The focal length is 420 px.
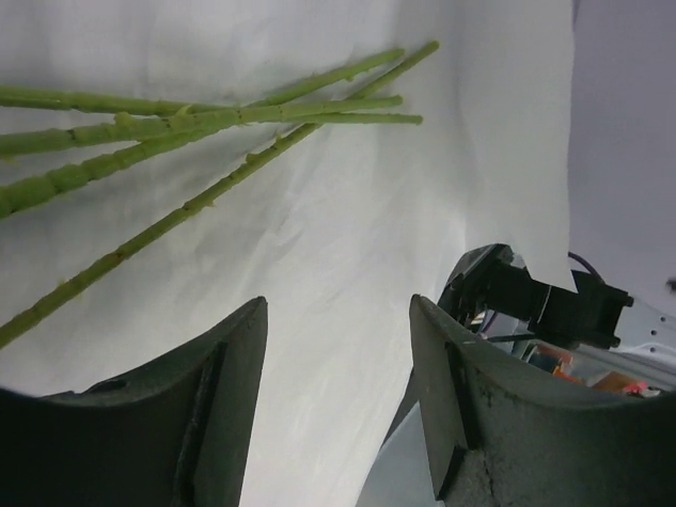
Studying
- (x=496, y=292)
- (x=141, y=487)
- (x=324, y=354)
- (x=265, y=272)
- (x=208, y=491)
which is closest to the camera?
(x=141, y=487)

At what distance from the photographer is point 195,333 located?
0.587 ft

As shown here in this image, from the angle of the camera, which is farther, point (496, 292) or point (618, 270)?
point (618, 270)

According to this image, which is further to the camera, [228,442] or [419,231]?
[419,231]

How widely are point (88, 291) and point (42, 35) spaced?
0.075 meters

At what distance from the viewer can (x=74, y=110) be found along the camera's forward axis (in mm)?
120

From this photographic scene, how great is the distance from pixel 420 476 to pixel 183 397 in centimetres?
57.3

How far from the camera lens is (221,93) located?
0.157 metres

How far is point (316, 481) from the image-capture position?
0.307 m

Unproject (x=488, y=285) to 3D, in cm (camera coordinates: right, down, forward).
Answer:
(18.7, 4.0, 51.6)

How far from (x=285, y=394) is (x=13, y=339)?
0.150 m

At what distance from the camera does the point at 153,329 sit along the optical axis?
16.1 centimetres

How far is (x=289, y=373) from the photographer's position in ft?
0.801

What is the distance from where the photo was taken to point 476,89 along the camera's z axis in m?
0.359

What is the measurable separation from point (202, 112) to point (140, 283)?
65 millimetres

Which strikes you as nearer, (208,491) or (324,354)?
(208,491)

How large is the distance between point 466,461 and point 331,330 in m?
0.187

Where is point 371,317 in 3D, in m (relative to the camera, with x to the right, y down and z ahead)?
(0.025, 0.047, 0.309)

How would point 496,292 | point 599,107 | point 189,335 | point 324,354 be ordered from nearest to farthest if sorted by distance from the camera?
point 189,335, point 324,354, point 496,292, point 599,107

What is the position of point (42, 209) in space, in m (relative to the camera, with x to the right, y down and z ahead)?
(-0.085, -0.013, 0.120)

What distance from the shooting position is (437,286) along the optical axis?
1.340 feet

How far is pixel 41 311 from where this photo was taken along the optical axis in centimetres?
11.6

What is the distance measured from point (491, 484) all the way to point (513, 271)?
467 mm
